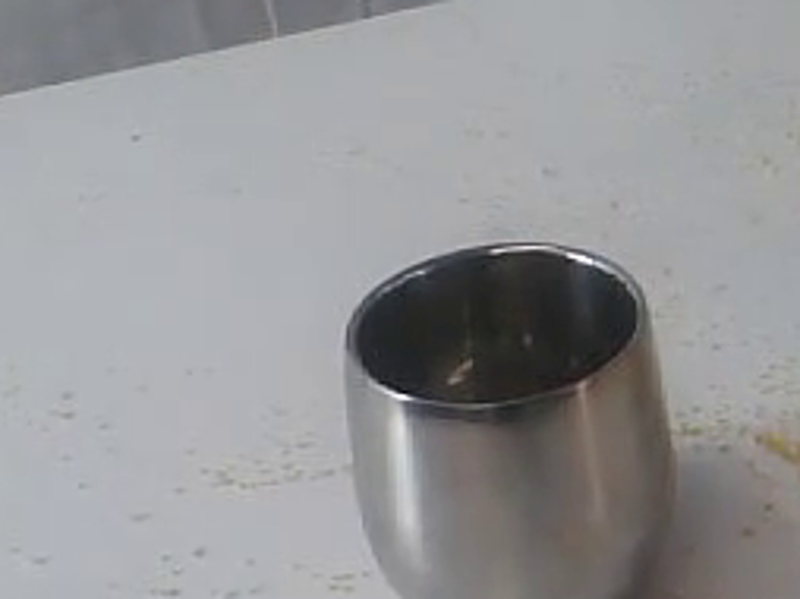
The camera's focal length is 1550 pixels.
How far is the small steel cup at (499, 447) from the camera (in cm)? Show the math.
Physical span: about 6.8 cm
Edges: (353, 474), (666, 418)
Apparent span = sqrt((666 - 353)^2 + (474 - 418)^2) = 318 px
Distance from the camera = focal length * physical span / apparent span = 1550 * 6.8 / 318 = 33.1 cm
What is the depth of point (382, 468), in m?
0.33
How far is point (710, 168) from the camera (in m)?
0.54
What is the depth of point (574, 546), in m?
0.33
